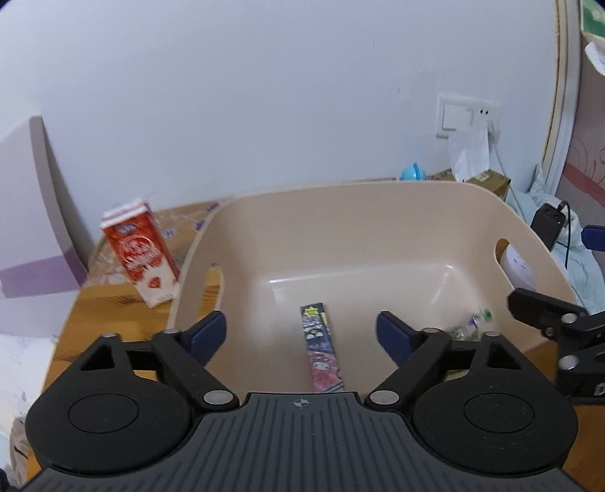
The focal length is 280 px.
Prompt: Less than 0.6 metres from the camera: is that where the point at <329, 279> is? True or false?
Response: true

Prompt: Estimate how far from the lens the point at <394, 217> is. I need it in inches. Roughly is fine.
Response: 12

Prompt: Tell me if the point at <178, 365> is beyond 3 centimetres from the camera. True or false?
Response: true

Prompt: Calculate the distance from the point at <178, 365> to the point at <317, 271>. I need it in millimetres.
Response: 270

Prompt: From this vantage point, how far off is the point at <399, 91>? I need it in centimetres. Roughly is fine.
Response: 43

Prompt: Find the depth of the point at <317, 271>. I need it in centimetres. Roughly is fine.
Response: 34

